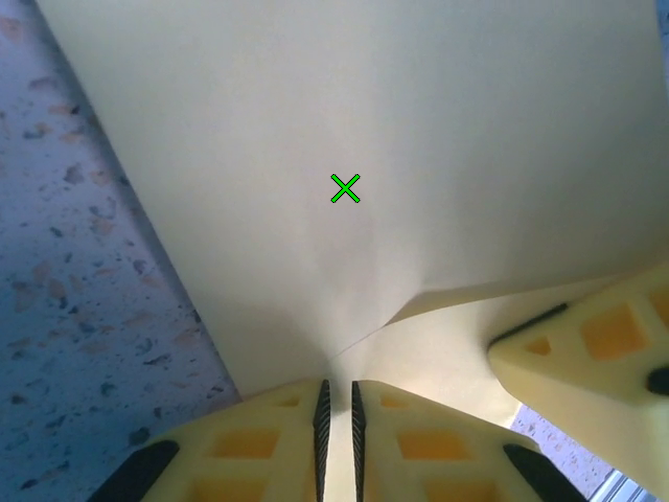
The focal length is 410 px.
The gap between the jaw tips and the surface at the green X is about 0.048 metres.
